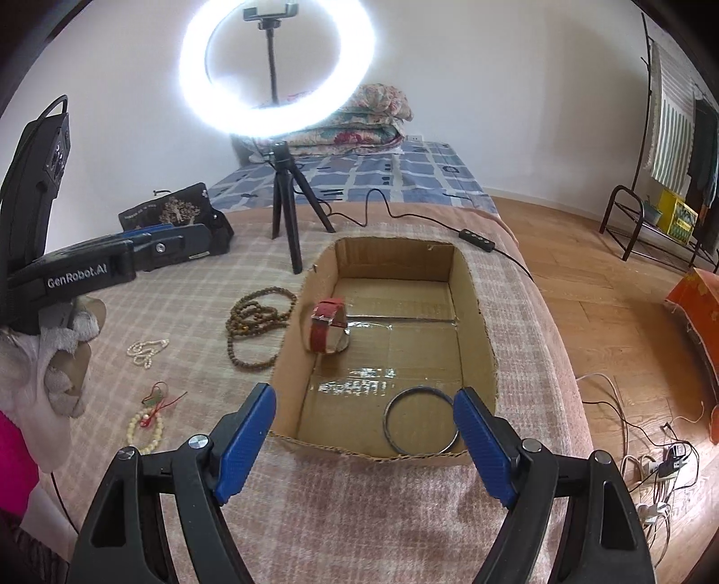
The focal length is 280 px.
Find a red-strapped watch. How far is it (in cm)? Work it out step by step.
Position in the image: (329, 325)
Edges: (329, 298), (329, 353)
Size in pixels = 353 - 298 = 55 px
Actual size ≈ 5.5 cm
Distance from the camera = focal length * actual size / size in pixels = 280 * 5.5 / 55 = 28.0 cm
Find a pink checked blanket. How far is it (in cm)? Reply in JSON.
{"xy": [404, 503], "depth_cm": 18.3}
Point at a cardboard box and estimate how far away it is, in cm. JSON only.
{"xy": [484, 343], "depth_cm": 22.5}
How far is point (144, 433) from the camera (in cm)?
22.0
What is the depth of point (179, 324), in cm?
34.0
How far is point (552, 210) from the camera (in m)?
1.40
